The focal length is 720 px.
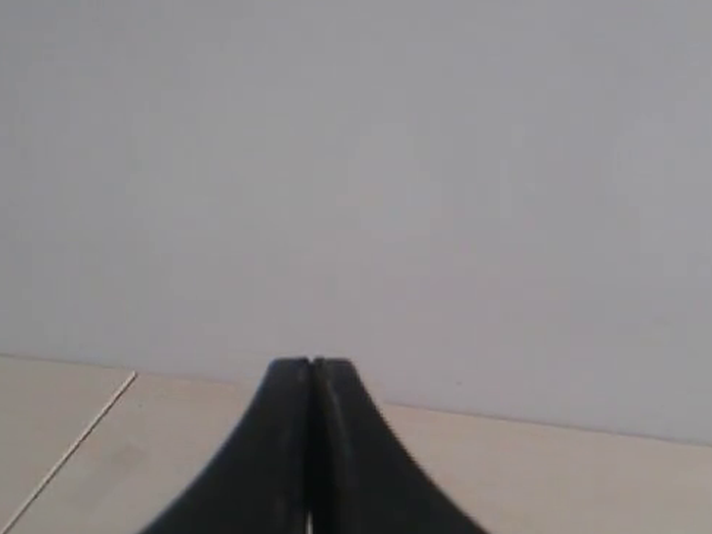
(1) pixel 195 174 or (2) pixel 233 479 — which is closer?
(2) pixel 233 479

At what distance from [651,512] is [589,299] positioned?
6.93 inches

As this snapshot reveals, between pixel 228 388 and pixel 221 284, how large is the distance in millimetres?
127

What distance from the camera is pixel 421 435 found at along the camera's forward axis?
0.706 m

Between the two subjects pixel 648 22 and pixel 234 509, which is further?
pixel 648 22

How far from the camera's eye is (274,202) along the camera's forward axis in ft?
2.145

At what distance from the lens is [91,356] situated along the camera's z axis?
791mm

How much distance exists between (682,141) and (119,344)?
1.889ft

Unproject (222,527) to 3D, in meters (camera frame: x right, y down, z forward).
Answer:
(-0.013, 0.025, 0.071)

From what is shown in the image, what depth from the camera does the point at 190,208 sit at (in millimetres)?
672

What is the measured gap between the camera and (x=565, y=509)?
2.034 feet

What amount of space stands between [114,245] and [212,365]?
6.44 inches

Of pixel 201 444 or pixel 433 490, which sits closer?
pixel 433 490

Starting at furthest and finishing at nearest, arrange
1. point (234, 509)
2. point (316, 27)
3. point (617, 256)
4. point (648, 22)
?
point (617, 256) → point (316, 27) → point (648, 22) → point (234, 509)

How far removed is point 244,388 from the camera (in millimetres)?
771

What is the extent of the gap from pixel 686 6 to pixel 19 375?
727mm

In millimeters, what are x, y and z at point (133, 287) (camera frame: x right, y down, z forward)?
(-229, 21, 732)

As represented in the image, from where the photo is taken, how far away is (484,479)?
0.651 metres

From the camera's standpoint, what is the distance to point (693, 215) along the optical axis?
0.594 meters

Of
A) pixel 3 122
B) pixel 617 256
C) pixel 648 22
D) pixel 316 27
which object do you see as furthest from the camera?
pixel 3 122

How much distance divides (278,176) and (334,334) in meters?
0.173

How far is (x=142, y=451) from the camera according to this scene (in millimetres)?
673

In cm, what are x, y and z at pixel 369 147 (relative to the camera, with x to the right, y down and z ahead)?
(1.1, -10.2, 61.0)
